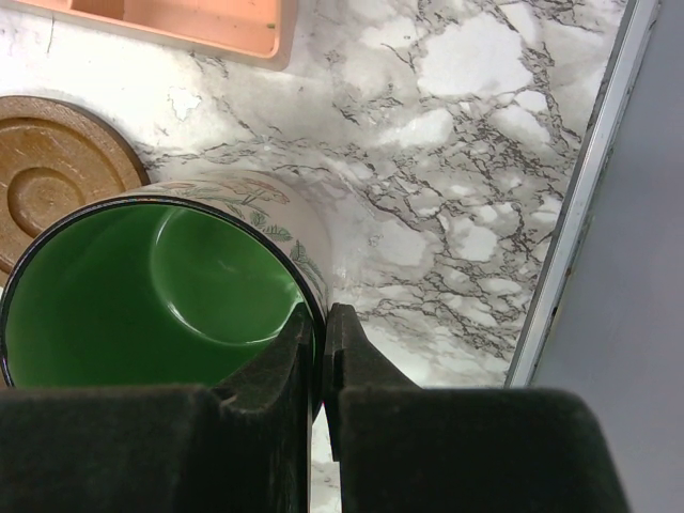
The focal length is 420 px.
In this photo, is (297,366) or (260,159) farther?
(260,159)

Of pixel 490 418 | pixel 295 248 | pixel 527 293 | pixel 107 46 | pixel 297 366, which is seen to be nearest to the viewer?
pixel 490 418

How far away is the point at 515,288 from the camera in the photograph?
252 mm

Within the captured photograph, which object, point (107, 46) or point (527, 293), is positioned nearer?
point (107, 46)

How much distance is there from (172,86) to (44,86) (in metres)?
0.07

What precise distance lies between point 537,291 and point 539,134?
0.09m

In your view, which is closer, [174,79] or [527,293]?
[174,79]

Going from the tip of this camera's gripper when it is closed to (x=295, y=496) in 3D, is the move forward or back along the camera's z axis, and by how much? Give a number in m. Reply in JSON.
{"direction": "back", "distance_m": 0.074}

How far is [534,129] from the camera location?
22.5 centimetres

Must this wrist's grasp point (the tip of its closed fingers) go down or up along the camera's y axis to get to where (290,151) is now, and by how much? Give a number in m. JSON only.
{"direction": "up", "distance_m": 0.075}

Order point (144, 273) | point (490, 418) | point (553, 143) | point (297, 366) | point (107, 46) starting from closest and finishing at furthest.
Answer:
point (490, 418), point (297, 366), point (144, 273), point (107, 46), point (553, 143)

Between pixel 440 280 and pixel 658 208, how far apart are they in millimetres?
127

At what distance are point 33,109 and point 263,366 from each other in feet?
0.67

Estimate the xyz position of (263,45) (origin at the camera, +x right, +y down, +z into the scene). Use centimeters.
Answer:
(-4.0, -10.5, 20.6)

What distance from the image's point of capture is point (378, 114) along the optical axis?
0.723ft

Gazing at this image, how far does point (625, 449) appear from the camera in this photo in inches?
9.44

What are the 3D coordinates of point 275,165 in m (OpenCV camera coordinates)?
(-0.037, -0.050, 0.226)

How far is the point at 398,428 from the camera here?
0.107 ft

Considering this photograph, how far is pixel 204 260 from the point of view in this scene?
0.20 metres

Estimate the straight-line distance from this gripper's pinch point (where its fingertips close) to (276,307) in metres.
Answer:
0.06

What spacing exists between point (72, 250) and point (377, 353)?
107mm

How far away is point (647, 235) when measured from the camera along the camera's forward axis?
239mm

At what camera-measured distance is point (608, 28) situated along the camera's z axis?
0.21 metres

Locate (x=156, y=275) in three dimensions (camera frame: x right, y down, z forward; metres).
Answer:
(-0.083, 0.007, 0.186)

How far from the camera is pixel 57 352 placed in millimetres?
140

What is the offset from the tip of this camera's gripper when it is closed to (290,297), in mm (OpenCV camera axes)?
(-20, 1, 58)

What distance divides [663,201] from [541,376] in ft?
0.46
